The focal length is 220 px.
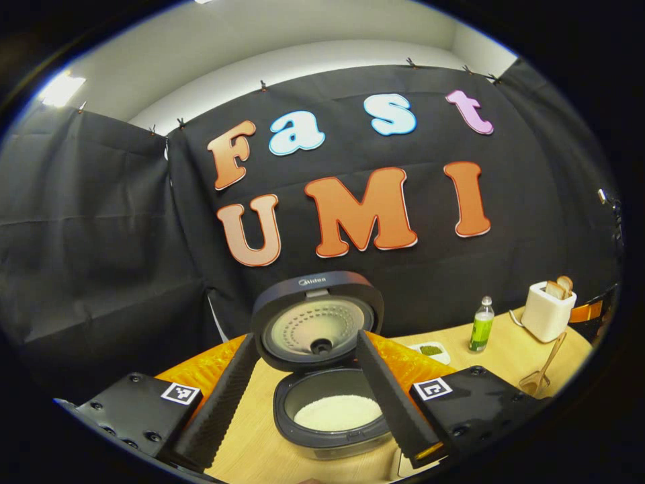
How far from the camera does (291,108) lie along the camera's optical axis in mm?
776

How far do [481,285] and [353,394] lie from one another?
629mm

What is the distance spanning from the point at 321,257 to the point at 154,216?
0.822 meters

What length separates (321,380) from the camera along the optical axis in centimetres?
36.8

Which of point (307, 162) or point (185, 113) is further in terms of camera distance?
point (185, 113)

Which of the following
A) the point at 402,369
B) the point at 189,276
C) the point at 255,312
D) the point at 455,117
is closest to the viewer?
the point at 402,369

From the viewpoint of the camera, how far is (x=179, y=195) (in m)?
0.939

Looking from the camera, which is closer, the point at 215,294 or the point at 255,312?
the point at 255,312

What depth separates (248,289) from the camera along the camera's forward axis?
0.952 meters

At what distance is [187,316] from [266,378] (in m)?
0.547

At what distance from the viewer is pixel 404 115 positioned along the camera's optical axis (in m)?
0.653

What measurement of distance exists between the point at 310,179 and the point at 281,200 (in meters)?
0.149

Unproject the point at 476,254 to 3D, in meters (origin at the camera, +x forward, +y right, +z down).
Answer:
(0.639, 0.568, 0.048)

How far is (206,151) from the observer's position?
2.954 feet

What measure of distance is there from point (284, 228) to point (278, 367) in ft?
1.918

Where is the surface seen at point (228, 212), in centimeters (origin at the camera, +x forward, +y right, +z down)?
(89.5, -42.0, -15.6)

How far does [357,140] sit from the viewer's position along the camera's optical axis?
71.7 cm

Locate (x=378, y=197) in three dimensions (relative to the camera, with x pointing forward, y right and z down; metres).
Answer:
(0.711, 0.196, -0.171)

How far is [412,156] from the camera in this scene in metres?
0.665

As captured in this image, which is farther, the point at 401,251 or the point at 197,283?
the point at 197,283

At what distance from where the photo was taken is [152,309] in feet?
2.110

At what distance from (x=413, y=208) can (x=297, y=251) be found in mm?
463

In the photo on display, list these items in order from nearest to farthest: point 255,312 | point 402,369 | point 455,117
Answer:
point 402,369
point 255,312
point 455,117
